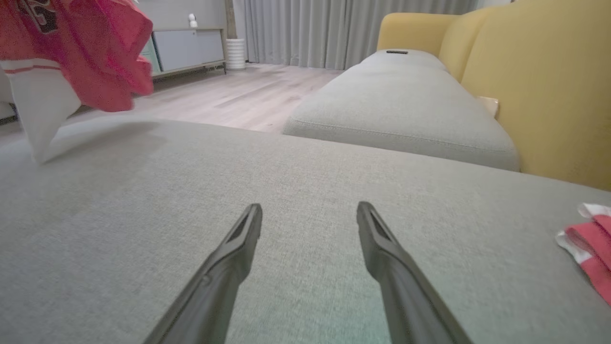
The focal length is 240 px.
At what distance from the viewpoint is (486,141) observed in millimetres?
495

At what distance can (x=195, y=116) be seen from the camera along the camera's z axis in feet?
5.290

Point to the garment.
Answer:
(81, 52)

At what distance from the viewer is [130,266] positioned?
17.0 cm

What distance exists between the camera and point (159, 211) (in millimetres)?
216

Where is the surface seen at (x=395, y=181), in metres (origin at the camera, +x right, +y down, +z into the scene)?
(0.101, -0.011, 0.266)

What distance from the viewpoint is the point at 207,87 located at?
2.346 metres

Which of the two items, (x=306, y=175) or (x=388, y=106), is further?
(x=388, y=106)

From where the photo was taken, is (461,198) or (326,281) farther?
(461,198)

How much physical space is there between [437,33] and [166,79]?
9.413 feet

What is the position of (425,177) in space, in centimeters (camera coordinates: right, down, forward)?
(14.3, -1.6, 27.9)

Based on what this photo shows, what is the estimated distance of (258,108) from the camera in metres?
1.821

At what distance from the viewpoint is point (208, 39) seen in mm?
2558

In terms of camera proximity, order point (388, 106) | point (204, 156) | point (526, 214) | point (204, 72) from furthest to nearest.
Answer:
1. point (204, 72)
2. point (388, 106)
3. point (204, 156)
4. point (526, 214)

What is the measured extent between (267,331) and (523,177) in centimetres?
37.4

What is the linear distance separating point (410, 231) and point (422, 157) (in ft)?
0.579

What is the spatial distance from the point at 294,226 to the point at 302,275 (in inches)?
1.86

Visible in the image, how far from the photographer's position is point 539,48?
21.85 inches
